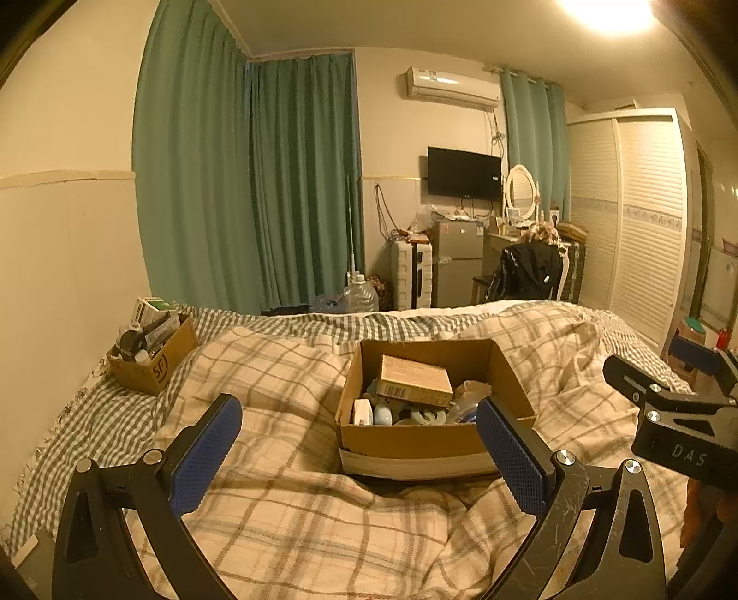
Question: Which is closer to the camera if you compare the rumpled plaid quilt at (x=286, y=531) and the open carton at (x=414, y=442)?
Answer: It's the rumpled plaid quilt.

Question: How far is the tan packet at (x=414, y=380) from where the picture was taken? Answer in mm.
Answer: Estimated at 377 mm.

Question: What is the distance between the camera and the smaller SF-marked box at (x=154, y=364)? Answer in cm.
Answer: Close to 47.2 cm.

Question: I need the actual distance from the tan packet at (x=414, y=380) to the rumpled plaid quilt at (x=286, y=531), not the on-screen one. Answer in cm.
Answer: That's roughly 25.5 cm.

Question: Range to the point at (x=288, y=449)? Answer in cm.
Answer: It's roughly 29.5 cm from the lens.

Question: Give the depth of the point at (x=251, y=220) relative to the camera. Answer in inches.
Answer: Approximately 85.4 in.

